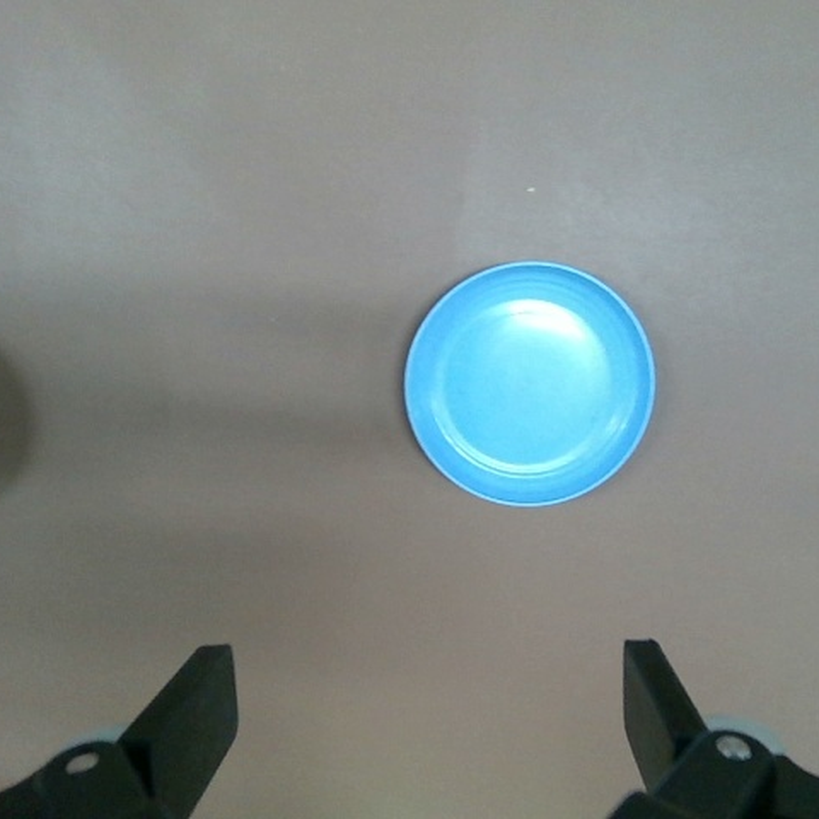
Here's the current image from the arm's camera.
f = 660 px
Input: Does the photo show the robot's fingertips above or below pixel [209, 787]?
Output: Above
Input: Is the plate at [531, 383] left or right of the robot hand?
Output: Right
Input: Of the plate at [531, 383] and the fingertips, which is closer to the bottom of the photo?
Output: The fingertips
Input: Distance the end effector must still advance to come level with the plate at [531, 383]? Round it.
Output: 15 inches
